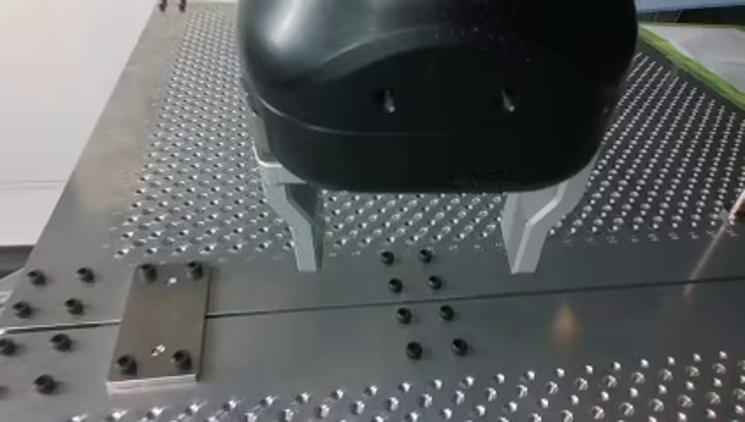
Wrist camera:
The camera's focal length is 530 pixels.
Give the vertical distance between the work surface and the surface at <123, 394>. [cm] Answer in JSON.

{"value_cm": 0.0}

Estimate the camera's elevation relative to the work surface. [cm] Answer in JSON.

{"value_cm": 26.6}

